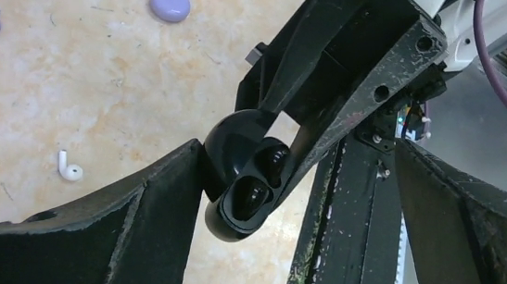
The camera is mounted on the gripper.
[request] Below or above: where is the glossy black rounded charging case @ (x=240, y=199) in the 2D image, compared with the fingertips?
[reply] Below.
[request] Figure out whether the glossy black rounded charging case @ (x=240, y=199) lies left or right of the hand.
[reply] Left.
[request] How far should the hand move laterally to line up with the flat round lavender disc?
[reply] Left: 16.8 cm.
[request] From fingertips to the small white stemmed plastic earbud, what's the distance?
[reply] About 28.6 cm.
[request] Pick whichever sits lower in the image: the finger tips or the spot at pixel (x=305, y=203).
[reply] The spot at pixel (x=305, y=203).
